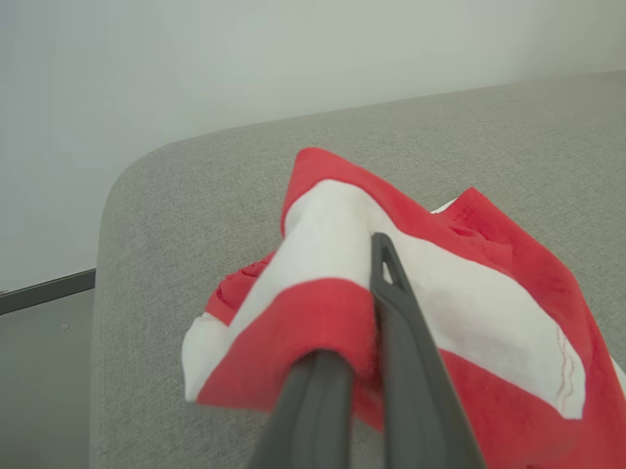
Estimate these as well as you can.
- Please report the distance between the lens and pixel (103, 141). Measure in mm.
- Approximately 478 mm.
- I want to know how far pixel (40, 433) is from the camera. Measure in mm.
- Approximately 443 mm.
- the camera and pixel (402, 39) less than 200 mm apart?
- No.
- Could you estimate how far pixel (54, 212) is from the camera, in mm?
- Approximately 544 mm.
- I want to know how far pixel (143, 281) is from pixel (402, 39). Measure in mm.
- Approximately 473 mm.
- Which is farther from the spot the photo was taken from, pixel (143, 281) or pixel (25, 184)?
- Pixel (25, 184).
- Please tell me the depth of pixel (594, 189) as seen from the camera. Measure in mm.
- Approximately 250 mm.
